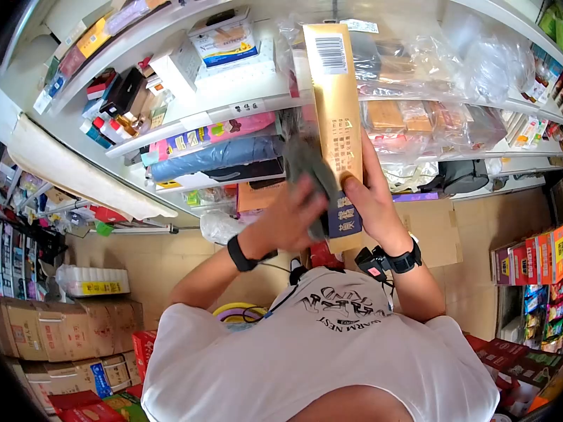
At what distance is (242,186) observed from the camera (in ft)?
3.146

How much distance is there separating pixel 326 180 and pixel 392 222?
4.71 inches

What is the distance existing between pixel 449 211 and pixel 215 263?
122.4cm

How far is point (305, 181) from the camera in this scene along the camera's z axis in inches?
8.55

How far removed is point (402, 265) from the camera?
27.9cm

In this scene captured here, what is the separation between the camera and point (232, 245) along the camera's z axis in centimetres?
35.7

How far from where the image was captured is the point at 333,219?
0.250 m

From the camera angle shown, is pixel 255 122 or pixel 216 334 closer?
pixel 216 334

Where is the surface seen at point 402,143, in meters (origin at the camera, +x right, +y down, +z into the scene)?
(0.394, -0.216, 0.604)

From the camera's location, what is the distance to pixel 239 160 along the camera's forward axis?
0.619 m

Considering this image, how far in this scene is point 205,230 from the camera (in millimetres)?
1105

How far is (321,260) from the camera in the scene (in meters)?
1.130

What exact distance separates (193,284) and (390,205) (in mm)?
331

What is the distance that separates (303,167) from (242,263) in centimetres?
21.4

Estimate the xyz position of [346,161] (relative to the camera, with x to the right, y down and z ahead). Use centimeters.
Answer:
(6.7, -5.1, 21.3)

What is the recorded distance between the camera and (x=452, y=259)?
2.763 feet

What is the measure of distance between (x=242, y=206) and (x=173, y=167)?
39.0 centimetres

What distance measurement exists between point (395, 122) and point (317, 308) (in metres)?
0.479

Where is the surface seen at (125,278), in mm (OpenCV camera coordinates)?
(-1567, 697, 1673)
